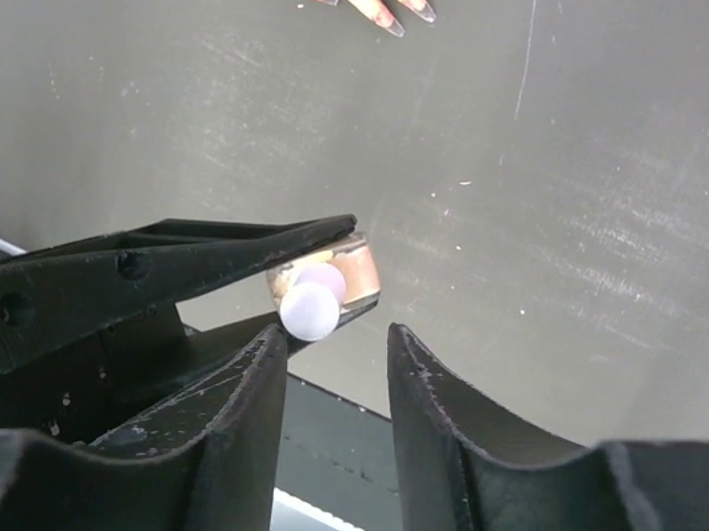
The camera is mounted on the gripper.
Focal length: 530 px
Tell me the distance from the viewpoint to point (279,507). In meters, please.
That's 0.497 meters.
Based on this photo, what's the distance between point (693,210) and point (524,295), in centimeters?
Approximately 12.6 centimeters.
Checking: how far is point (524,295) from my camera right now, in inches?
Somewhere near 15.6 inches.
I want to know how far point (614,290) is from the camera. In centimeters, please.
It's roughly 37.9 centimeters from the lens.
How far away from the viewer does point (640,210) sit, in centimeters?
Point (640,210) sits about 36.2 centimeters away.
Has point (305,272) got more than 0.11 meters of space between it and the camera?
Yes
